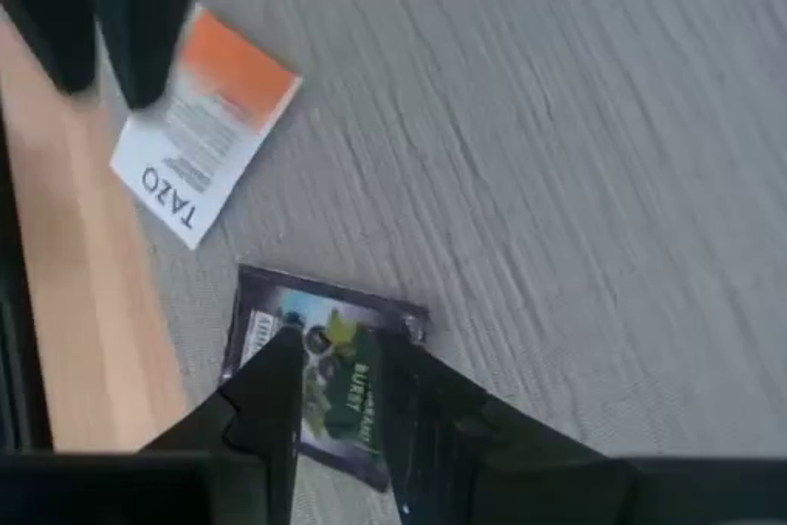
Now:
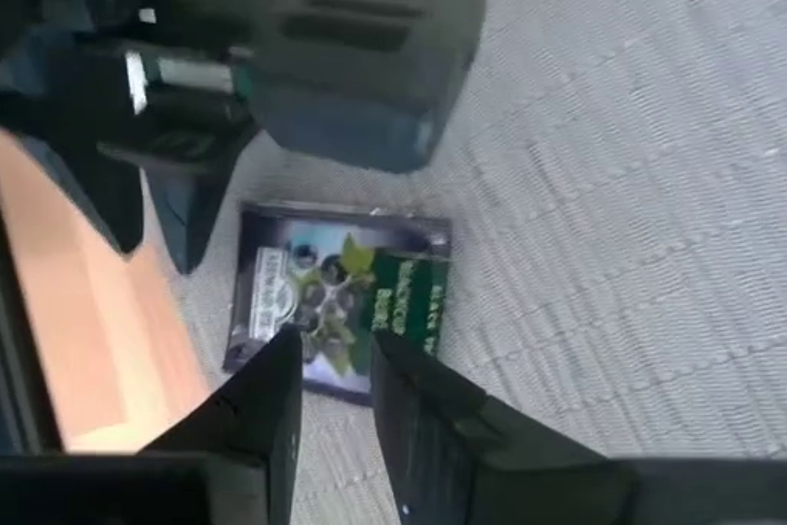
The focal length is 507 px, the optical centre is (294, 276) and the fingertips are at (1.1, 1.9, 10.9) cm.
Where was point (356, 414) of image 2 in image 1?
[331, 476]
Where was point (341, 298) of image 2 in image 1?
[322, 366]
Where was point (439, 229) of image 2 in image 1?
[416, 314]
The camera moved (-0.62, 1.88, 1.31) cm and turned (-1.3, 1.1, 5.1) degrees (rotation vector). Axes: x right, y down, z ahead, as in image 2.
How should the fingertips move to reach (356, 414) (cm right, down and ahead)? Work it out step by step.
In image 1: (331, 476)
Lens distortion: small
With the camera's turn undone = (331, 476) rotated by (1.3, -1.1, -5.1) degrees = (338, 459)
Disparity in y = 459 − 414 = 45 px
Pixels from centre = 459 − 276 = 183 px
Depth = (focal length × move down − pixels from centre × move ahead) / disparity = (507 × 1.88 − 183 × 1.31) / 45 = (953.16 − 239.73) / 45 = 713.43 / 45 = 15.9 cm
Right of the camera = (x − centre x) × depth / focal length = (356 − 294) × 15.9 / 507 = 1.9 cm
Down from the camera = (y − centre y) × depth / focal length = (414 − 276) × 15.9 / 507 = 4.3 cm
Offset = (right, down, depth) − fingertips = (1.9, 4.3, 15.9) − (1.1, 1.9, 10.9) = (0.8, 2.4, 5.0) cm
Is that point where the fingertips would close? no
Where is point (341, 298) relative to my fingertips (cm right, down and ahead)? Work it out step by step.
In image 1: (322, 366)
Lens distortion: small
With the camera's turn undone = (322, 366) rotated by (1.3, -1.1, -5.1) degrees = (320, 352)
Disparity in y = 352 − 298 = 54 px
Pixels from centre = 352 − 276 = 76 px
Depth = (focal length × move down − pixels from centre × move ahead) / disparity = (507 × 1.88 − 76 × 1.31) / 54 = (953.16 − 99.56) / 54 = 853.6 / 54 = 15.8 cm
Right of the camera = (x − centre x) × depth / focal length = (341 − 294) × 15.8 / 507 = 1.5 cm
Down from the camera = (y − centre y) × depth / focal length = (298 − 276) × 15.8 / 507 = 0.7 cm
Offset = (right, down, depth) − fingertips = (1.5, 0.7, 15.8) − (1.1, 1.9, 10.9) = (0.4, -1.2, 4.9) cm
Is that point where the fingertips would close? no
